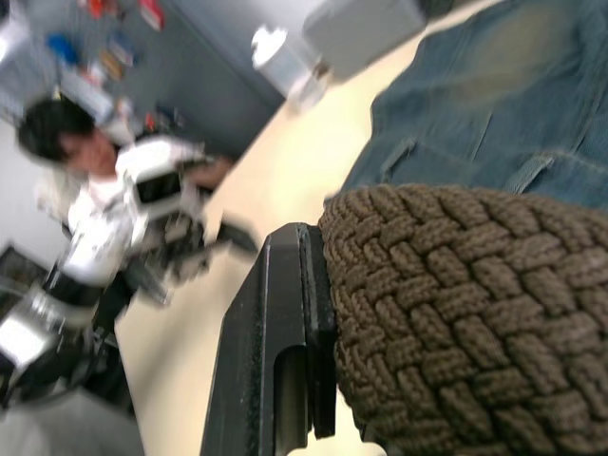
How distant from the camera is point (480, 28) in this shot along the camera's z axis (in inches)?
17.81

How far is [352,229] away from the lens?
6.6cm

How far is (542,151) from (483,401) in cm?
27.0

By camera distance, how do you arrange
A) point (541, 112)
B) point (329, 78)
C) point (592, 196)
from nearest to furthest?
point (592, 196) < point (541, 112) < point (329, 78)

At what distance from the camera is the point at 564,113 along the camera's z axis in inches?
10.73

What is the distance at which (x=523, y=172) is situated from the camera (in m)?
0.266

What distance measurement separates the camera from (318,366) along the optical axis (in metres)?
0.060

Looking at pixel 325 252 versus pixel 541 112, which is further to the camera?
pixel 541 112

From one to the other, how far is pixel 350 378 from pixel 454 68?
1.535ft

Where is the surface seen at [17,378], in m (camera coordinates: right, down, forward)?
(-0.265, 0.143, 0.337)

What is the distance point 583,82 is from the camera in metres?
0.274

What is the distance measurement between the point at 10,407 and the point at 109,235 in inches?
7.32

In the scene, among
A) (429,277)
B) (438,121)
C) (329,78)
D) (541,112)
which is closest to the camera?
(429,277)

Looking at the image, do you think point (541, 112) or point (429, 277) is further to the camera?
point (541, 112)

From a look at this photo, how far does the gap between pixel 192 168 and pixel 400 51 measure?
473 millimetres

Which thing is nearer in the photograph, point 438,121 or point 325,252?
point 325,252

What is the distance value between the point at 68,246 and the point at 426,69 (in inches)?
18.55

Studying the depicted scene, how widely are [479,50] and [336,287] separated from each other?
463 mm

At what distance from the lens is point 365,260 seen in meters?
0.062

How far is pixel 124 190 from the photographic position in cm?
28.2

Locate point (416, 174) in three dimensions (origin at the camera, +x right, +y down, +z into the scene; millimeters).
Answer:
(110, -49, 364)

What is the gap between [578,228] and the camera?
0.056m

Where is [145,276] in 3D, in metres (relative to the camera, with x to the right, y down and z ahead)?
(-0.165, 0.055, 0.382)
